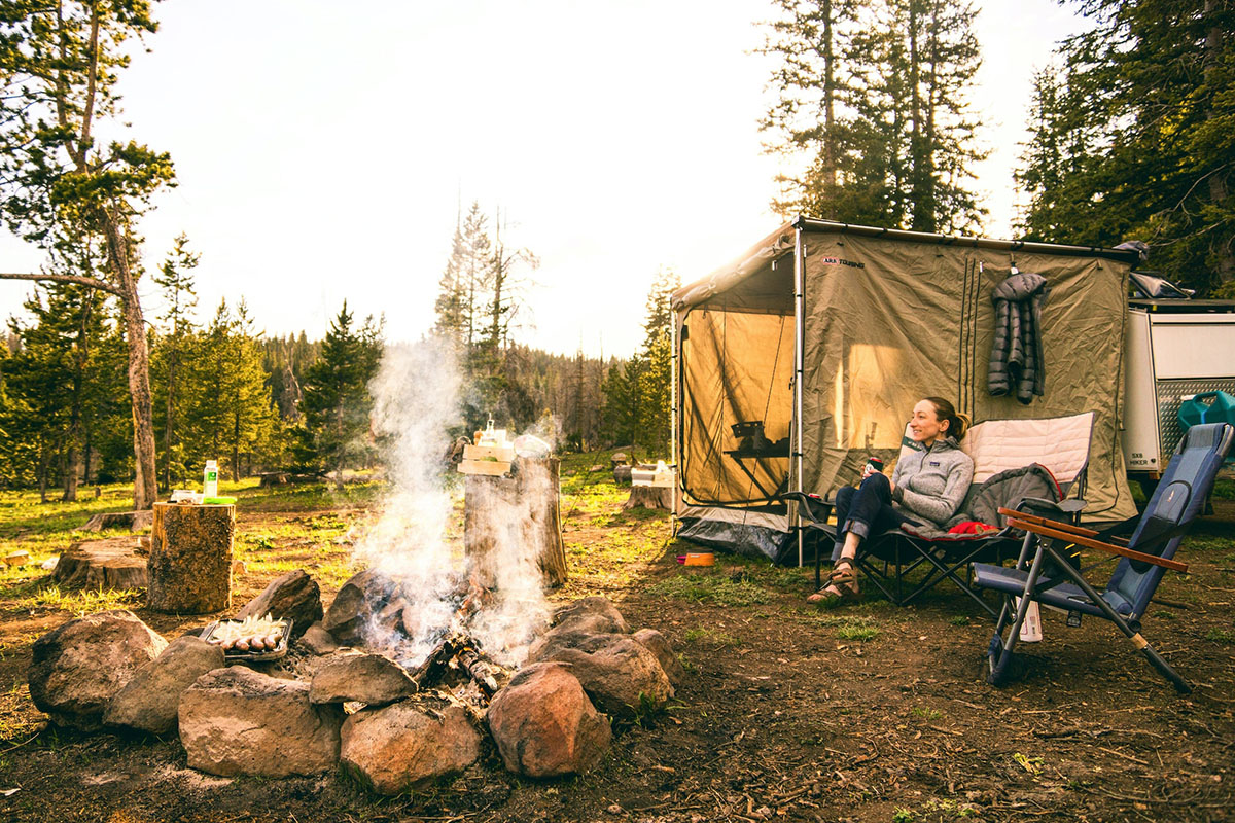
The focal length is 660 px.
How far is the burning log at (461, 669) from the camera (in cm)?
246.3
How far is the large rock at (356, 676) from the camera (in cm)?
210.5
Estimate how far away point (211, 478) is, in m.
4.07
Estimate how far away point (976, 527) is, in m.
3.68
